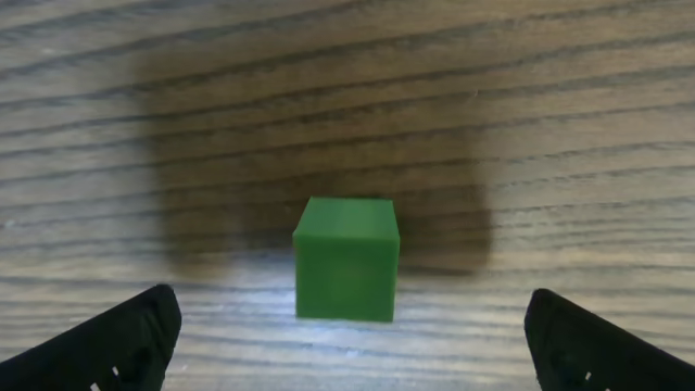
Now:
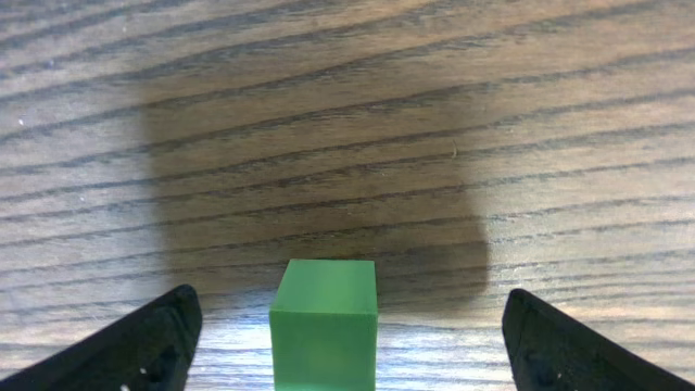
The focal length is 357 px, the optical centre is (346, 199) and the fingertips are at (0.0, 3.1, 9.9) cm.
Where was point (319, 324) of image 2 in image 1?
[342, 247]
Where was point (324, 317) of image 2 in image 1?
[347, 241]
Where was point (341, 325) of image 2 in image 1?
[363, 249]
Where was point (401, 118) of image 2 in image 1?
[426, 55]
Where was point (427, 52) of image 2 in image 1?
out of view
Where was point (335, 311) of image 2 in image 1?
[359, 236]
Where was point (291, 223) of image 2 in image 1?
[310, 161]
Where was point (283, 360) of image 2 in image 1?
[306, 284]
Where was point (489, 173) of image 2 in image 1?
[509, 113]
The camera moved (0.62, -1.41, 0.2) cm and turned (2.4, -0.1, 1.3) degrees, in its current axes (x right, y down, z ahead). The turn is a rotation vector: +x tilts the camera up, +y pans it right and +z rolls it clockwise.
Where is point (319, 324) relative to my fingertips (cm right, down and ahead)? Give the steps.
In image 1: (342, 247)
Lens distortion: small
With the camera's turn undone = (342, 247) rotated by (-2.4, 0.1, -1.3) degrees = (344, 262)
Disparity in y = 262 - 324 = -62 px
Pixels from centre = 262 - 199 = 63 px
Depth = (focal length · move down - pixels from centre · move ahead) / disparity = (357 · (-1.41) - 63 · 0.2) / (-62) = (-503.37 - 12.6) / (-62) = -515.97 / (-62) = 8.3 cm
Right of the camera = (x - centre x) · depth / focal length = (319 - 346) · 8.3 / 357 = -0.6 cm
Down from the camera = (y - centre y) · depth / focal length = (324 - 199) · 8.3 / 357 = 2.9 cm
Offset = (right, down, depth) - fingertips = (-0.6, 2.9, 8.3) - (0.0, 3.1, 9.9) = (-0.6, -0.2, -1.6) cm
Between the fingers? yes
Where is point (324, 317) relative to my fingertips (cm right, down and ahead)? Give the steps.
In image 1: (347, 241)
Lens distortion: small
With the camera's turn undone = (347, 241) rotated by (-2.4, 0.1, -1.3) degrees = (349, 256)
Disparity in y = 256 - 317 = -61 px
Pixels from centre = 256 - 199 = 57 px
Depth = (focal length · move down - pixels from centre · move ahead) / disparity = (357 · (-1.41) - 57 · 0.2) / (-61) = (-503.37 - 11.4) / (-61) = -514.77 / (-61) = 8.4 cm
Right of the camera = (x - centre x) · depth / focal length = (324 - 346) · 8.4 / 357 = -0.5 cm
Down from the camera = (y - centre y) · depth / focal length = (317 - 199) · 8.4 / 357 = 2.8 cm
Offset = (right, down, depth) - fingertips = (-0.5, 2.8, 8.4) - (0.0, 3.1, 9.9) = (-0.5, -0.3, -1.5) cm
Between the fingers? yes
